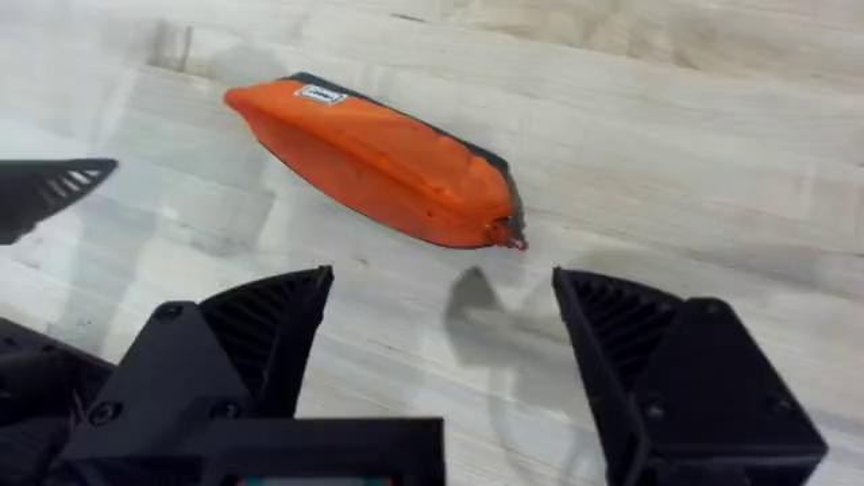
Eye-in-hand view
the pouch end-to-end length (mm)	251
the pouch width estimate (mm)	81
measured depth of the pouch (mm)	329
